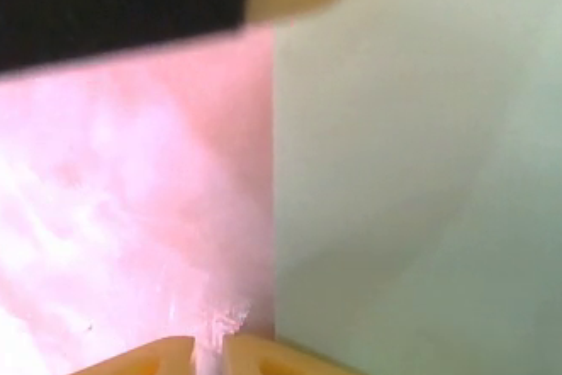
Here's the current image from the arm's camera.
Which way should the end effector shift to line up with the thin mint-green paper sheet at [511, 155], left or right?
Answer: Right
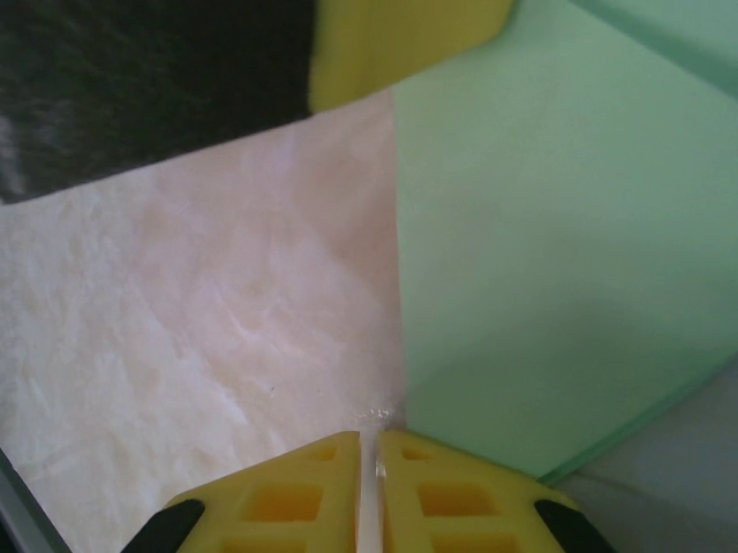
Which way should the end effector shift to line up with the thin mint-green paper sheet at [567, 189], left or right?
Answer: Right
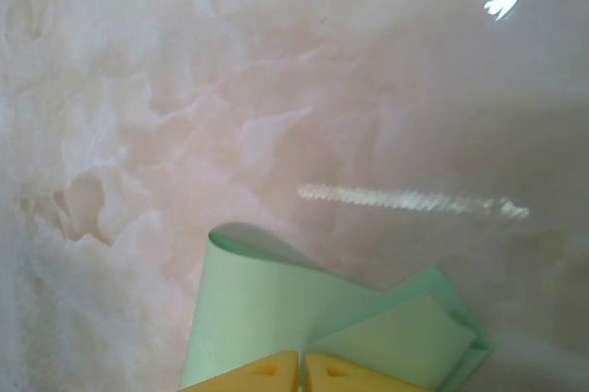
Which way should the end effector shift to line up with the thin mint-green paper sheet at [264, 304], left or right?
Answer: Left
